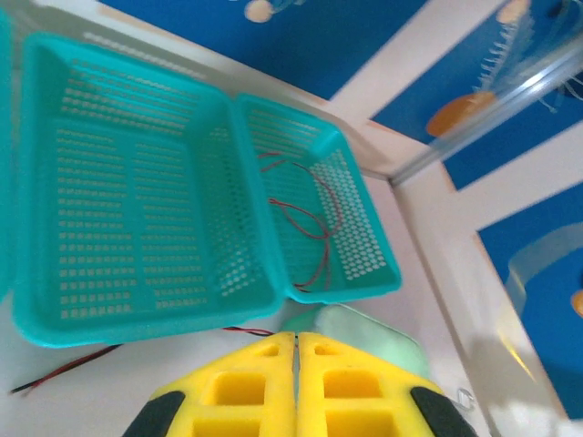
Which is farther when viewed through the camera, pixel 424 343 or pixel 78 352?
pixel 424 343

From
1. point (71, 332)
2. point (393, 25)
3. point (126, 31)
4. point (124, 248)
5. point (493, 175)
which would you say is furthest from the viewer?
point (493, 175)

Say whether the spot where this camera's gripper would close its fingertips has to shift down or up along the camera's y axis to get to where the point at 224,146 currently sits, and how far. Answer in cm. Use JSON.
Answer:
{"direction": "up", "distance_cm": 14.2}

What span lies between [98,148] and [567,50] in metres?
0.90

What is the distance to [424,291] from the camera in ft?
2.74

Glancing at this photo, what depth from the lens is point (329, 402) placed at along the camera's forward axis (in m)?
0.06

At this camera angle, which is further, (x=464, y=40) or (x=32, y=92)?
(x=464, y=40)

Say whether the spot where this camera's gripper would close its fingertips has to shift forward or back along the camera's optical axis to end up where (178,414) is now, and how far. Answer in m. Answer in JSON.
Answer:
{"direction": "back", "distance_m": 0.036}

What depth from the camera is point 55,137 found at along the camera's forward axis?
0.45m

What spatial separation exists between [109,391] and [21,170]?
0.23 meters

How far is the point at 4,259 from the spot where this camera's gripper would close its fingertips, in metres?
0.29

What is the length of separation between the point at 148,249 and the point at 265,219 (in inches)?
6.13

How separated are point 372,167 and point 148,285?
70.8 centimetres

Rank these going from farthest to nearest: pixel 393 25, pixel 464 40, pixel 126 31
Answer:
pixel 464 40 → pixel 393 25 → pixel 126 31

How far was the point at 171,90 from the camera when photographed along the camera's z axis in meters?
0.51

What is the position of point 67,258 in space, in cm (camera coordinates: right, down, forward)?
(-25.1, 4.5, 39.8)

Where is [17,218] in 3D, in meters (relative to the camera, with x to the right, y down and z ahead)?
(-0.227, 0.001, 0.294)

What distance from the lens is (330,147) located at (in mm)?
728

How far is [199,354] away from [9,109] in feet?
1.08

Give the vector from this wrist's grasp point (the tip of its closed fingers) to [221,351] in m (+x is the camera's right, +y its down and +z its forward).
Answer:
(-0.091, 0.137, 0.364)

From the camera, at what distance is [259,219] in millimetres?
465

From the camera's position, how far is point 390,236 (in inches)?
33.76

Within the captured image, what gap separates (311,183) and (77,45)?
1.494 ft

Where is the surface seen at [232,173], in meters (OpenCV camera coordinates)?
(-0.084, -0.063, 0.511)

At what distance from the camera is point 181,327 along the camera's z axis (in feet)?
1.11

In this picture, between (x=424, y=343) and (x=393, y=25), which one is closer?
(x=393, y=25)

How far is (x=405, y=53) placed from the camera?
2.104ft
